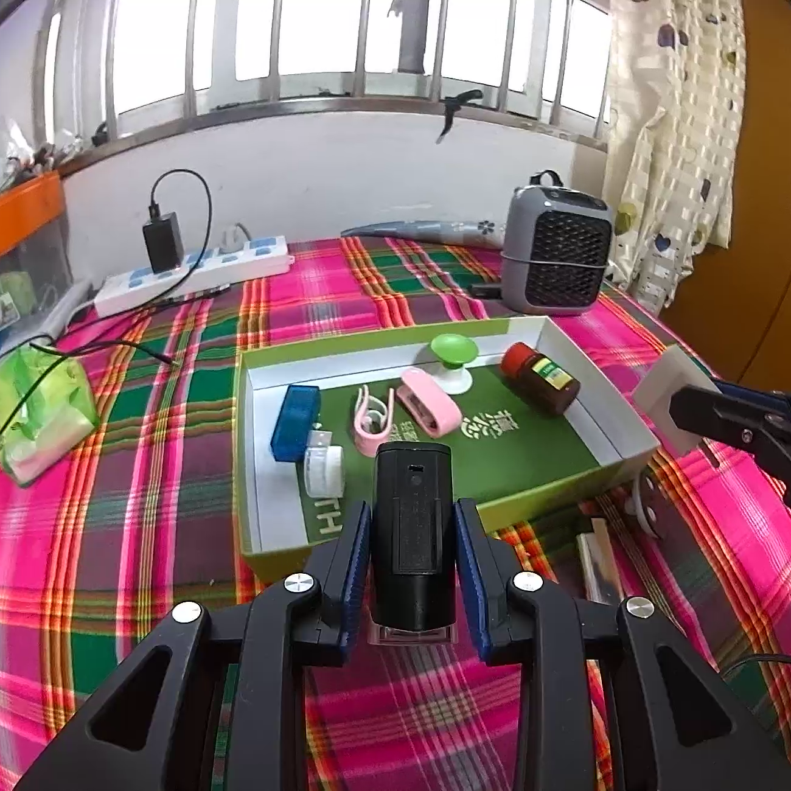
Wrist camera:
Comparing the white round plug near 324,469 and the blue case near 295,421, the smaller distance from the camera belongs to the white round plug.
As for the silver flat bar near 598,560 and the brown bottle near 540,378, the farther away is the brown bottle.
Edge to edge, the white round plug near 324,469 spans 2.0 cm.
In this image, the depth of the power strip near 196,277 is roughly 35.9 cm.
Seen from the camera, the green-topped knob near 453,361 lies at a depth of 24.4 cm.
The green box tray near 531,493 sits 16.9 cm from the camera.
